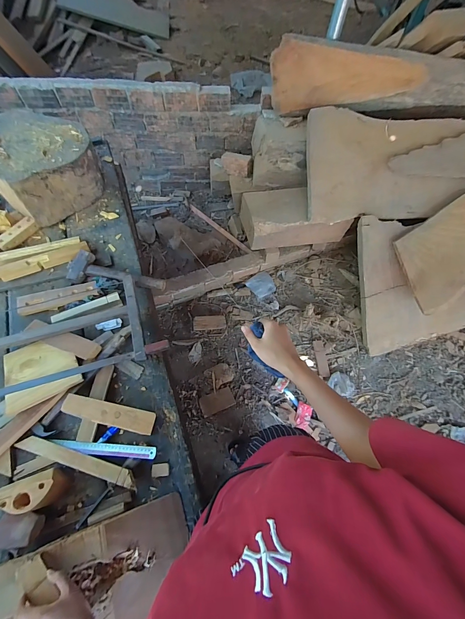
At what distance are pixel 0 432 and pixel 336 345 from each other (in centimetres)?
148.5

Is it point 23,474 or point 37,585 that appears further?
point 23,474

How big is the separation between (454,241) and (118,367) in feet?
5.437

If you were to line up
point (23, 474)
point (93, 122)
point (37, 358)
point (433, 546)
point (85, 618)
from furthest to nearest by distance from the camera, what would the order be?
point (93, 122)
point (37, 358)
point (23, 474)
point (85, 618)
point (433, 546)

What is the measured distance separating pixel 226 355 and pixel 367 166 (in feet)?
3.998

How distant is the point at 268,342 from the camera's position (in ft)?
1.682

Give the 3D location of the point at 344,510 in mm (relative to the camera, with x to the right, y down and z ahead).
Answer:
(89, 159, 227)

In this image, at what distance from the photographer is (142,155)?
1.835m

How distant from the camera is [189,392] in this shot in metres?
1.441

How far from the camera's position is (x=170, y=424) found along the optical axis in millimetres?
830

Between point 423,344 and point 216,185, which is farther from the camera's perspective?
point 216,185

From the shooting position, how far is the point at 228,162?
67.67 inches

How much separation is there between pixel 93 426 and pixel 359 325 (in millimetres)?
1411

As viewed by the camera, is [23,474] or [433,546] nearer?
[433,546]

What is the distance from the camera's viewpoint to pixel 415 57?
137.5cm

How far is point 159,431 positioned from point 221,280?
39.64 inches

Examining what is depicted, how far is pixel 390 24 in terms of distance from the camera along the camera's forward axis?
4.510ft

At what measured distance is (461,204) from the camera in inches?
57.72

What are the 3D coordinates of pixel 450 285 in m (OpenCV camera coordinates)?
(1.090, -0.121, 1.437)

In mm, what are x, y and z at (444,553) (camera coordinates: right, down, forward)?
(122, 140, 165)

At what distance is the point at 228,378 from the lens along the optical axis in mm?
1489

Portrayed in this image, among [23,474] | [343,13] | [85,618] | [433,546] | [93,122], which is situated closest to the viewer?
[433,546]

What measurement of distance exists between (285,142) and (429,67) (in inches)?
29.80
